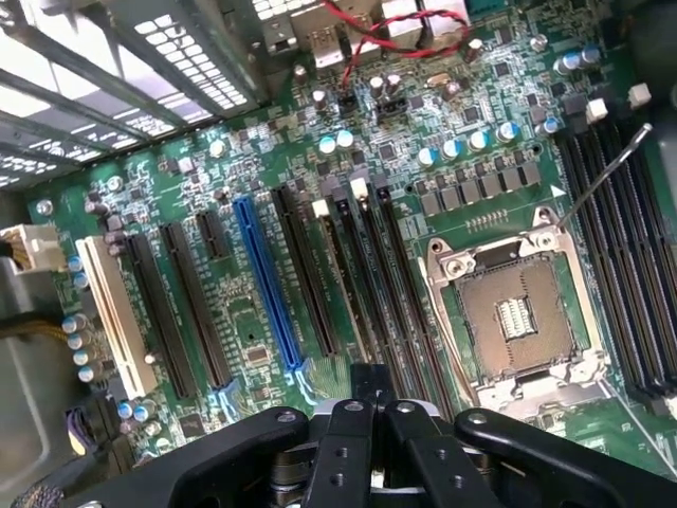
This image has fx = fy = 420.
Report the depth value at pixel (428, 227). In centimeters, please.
That's 21.3 cm.
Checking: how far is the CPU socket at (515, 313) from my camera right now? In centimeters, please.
21.3 cm from the camera.
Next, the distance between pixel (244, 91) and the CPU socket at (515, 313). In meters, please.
My estimate is 0.171 m.
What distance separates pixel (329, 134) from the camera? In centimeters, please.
That's 21.3 cm.
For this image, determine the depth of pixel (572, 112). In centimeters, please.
Depth: 20.0 cm.
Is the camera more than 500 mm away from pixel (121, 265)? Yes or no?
no
